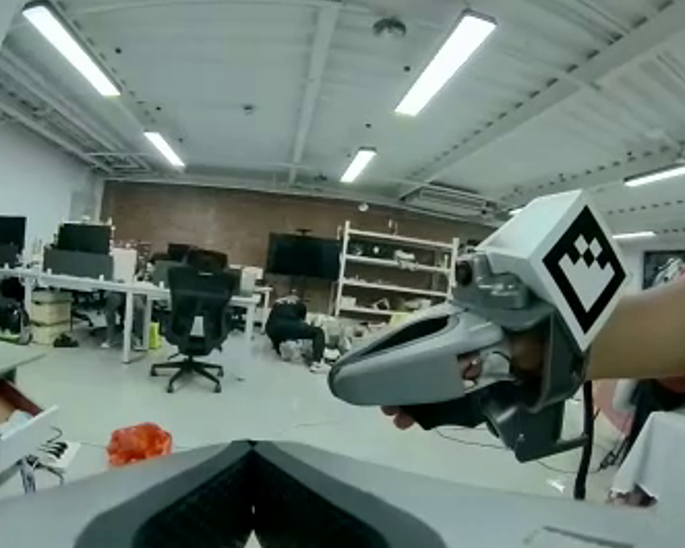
the open drawer @ 3,418 ↔ point 307,58 distance: 3.1 m
front-most of point 338,185, the open drawer @ 3,418: the open drawer @ 3,418
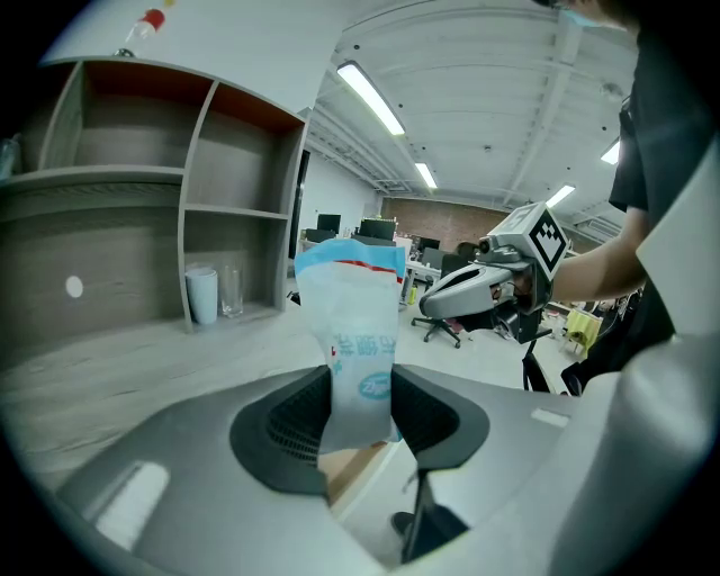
the flat white packet @ 359,326 ↔ point 241,305 distance: 0.5 m
front-most of point 233,204, the flat white packet @ 359,326: the flat white packet @ 359,326
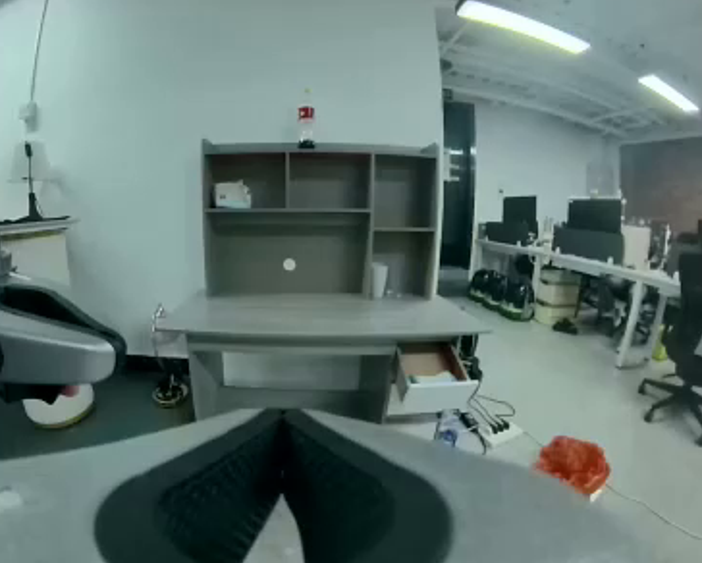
point 388,263 ↔ the drawer @ 438,375 distance: 0.5 m
front-most of the drawer @ 438,375, point 469,407: the drawer @ 438,375
